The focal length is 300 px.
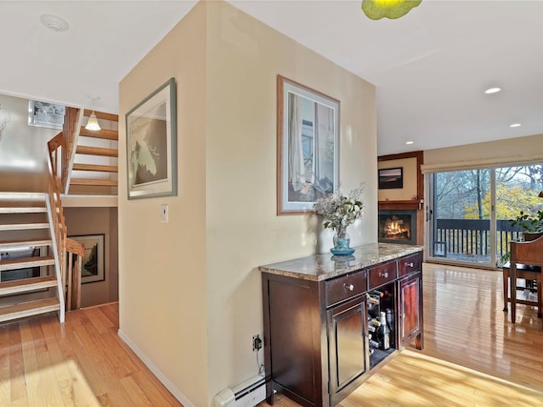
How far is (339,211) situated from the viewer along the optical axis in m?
2.13

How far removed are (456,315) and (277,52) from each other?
3279mm

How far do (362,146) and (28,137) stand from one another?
5183 millimetres

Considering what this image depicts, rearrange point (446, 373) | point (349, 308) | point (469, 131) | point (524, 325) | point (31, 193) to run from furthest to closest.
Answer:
point (469, 131) → point (31, 193) → point (524, 325) → point (446, 373) → point (349, 308)

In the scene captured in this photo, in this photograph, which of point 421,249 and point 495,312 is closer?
point 421,249

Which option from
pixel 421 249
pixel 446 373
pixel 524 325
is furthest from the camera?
pixel 524 325

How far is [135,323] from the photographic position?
2415mm

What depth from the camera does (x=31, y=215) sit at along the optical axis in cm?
426

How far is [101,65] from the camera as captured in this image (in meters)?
2.39

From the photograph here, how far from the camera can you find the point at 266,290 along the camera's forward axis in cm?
186

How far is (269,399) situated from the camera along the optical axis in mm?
1832

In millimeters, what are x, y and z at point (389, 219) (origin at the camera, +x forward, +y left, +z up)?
(7140, -2795, -386)

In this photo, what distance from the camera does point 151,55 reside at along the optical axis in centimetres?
218

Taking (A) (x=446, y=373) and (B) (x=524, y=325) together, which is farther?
(B) (x=524, y=325)

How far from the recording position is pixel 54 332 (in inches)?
111

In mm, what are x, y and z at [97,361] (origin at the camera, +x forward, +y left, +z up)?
(2267, 1345, -1226)

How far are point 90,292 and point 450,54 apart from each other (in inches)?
251

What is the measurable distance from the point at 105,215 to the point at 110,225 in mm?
199

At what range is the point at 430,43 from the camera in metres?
2.22

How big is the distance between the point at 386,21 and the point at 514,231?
17.7 ft

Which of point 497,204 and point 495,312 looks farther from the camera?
point 497,204

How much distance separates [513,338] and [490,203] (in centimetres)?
375

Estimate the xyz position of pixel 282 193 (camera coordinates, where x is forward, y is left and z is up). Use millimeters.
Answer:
(2019, -76, 64)
